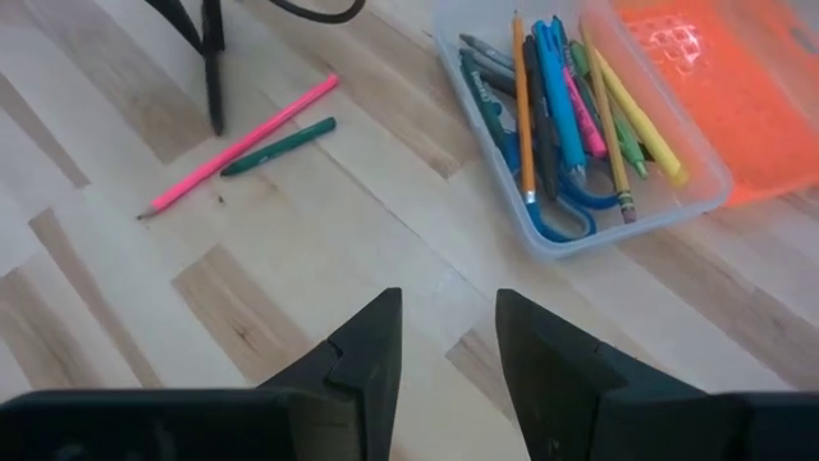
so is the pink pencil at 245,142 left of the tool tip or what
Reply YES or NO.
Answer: YES.
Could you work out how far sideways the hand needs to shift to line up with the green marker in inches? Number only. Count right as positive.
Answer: -4.1
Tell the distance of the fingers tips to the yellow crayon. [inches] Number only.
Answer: 10.2
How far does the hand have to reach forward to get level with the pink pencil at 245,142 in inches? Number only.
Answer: 8.1
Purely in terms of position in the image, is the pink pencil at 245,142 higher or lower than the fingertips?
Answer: Higher.
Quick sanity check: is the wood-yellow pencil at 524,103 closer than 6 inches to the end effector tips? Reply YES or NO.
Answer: NO.
